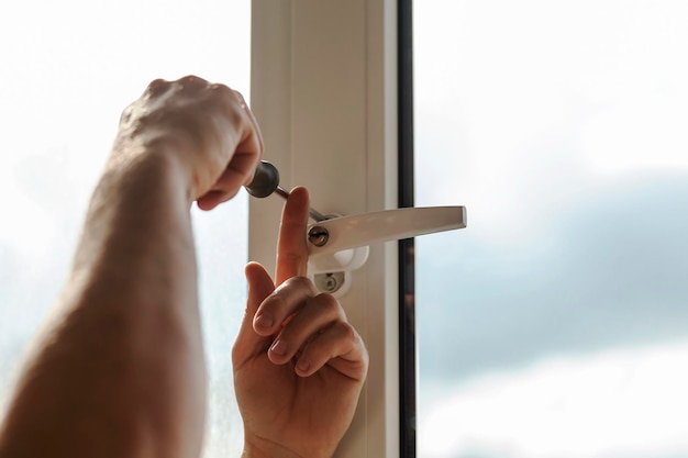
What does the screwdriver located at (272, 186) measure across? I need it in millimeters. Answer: 23mm
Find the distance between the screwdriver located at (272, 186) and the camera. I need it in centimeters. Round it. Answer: 96cm
